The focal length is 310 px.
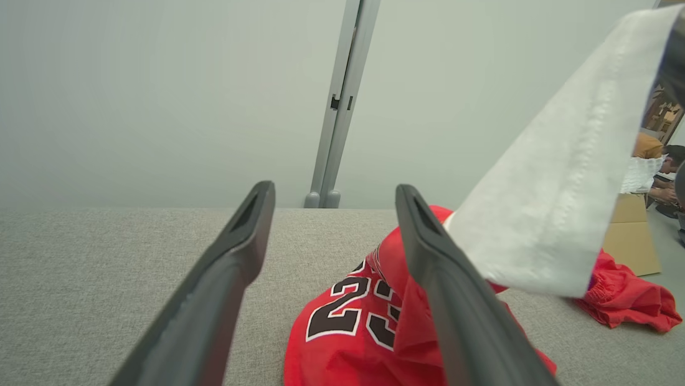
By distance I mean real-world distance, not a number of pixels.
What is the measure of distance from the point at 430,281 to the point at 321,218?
1.132ft

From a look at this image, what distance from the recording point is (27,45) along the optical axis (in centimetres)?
37.9

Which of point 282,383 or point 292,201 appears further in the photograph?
point 292,201

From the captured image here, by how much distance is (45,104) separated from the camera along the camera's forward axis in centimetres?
42.6

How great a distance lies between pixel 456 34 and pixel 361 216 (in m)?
0.527

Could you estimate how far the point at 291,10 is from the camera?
54.0 centimetres

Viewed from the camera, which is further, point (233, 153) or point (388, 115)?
point (388, 115)

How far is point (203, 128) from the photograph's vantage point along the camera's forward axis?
0.573m

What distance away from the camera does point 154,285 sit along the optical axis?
10.26 inches

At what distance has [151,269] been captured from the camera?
27.5cm

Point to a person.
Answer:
(649, 144)

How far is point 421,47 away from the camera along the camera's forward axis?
68.8cm

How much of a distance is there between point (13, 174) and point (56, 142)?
9.1 centimetres

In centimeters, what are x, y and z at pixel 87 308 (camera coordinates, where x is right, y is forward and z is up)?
(-19.9, 22.6, -9.1)

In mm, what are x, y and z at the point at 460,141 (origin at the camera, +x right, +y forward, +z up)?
(328, 862, 142)

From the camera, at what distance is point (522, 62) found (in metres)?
0.799

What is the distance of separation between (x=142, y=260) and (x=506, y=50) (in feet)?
2.891

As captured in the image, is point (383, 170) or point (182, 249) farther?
point (383, 170)

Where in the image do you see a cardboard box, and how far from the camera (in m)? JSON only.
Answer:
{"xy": [630, 237], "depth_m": 1.221}
